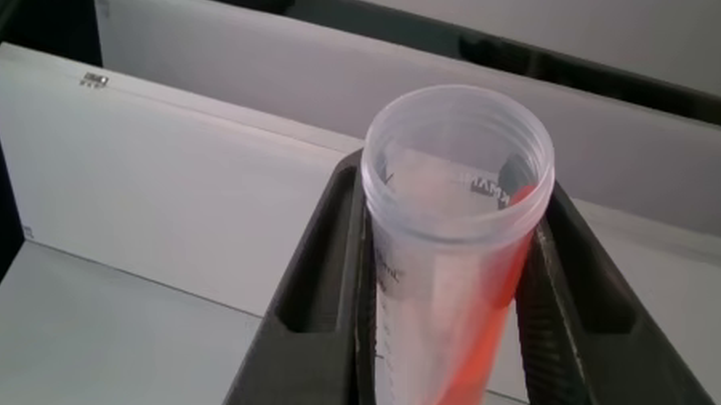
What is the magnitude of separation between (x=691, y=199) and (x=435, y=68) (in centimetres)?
54.7

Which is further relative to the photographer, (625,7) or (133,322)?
(625,7)

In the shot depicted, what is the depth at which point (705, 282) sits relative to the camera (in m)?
0.74

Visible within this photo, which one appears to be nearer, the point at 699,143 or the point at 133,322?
the point at 699,143

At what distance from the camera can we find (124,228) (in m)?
1.11

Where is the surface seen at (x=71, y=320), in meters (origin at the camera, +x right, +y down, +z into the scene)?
(-0.619, 0.254, 1.149)

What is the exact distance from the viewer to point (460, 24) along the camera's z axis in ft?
4.50

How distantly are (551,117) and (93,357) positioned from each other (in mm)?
1057

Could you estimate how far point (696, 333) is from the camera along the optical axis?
2.567 ft

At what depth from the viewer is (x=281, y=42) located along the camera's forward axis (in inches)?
41.36

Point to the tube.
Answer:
(451, 280)

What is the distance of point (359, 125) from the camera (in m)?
1.08

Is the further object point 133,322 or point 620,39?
point 620,39

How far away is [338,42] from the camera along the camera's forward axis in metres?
1.02

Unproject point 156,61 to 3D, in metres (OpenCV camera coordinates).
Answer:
(-0.447, -0.310, 1.154)

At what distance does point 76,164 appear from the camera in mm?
1042

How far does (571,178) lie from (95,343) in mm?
1042

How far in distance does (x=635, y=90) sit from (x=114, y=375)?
145.3 centimetres
